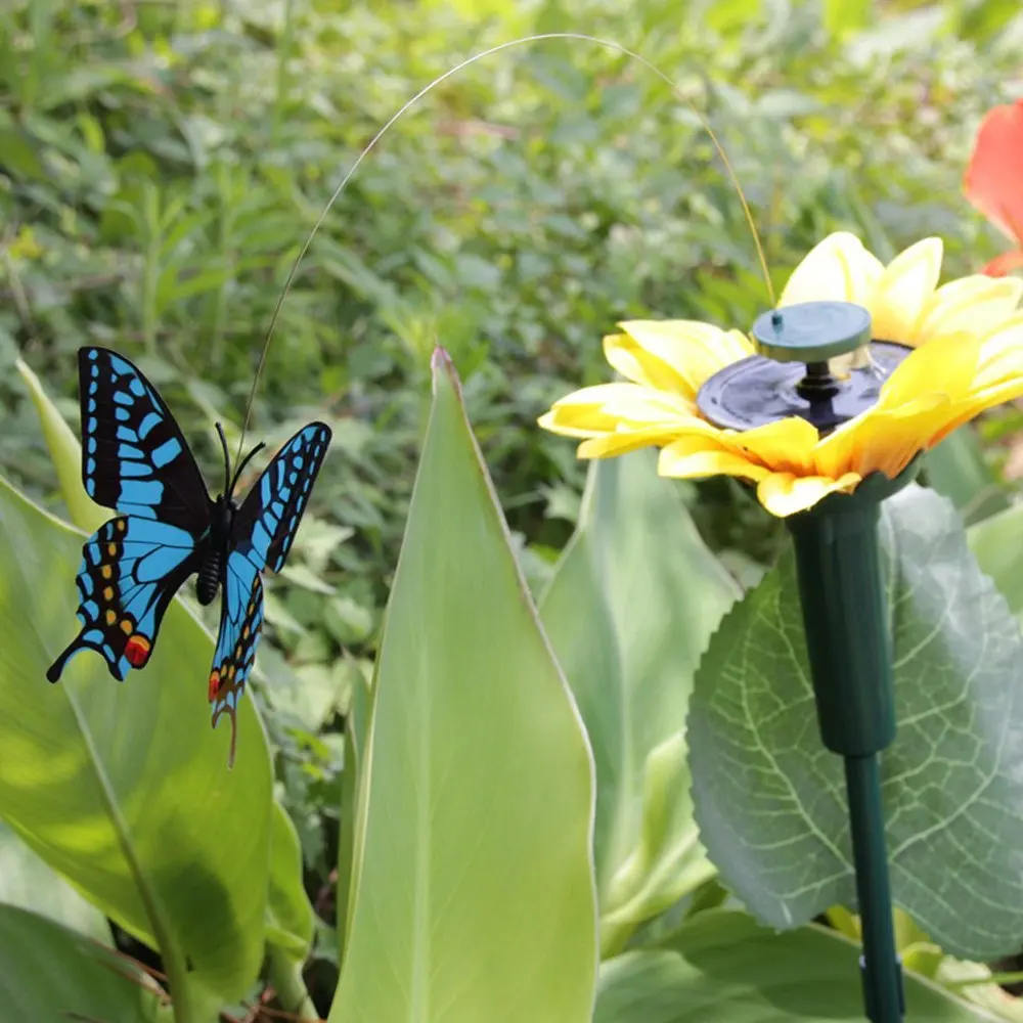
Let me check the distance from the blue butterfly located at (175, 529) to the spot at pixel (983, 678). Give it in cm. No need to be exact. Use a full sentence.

The straight-line distance between the blue butterfly located at (175, 529) and the spot at pixel (983, 678) is 30 cm.

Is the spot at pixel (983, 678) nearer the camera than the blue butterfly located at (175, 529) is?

No

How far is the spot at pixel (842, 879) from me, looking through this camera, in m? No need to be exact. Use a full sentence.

In this image, the depth of the spot at pixel (842, 879) is roughly 0.68 m.

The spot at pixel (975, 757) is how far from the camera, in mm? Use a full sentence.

From the viewpoint of this photo, the spot at pixel (975, 757) is 660 mm away.

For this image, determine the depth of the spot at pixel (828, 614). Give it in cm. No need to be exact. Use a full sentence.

From where the picture was taken, the spot at pixel (828, 614) is about 56 cm away.

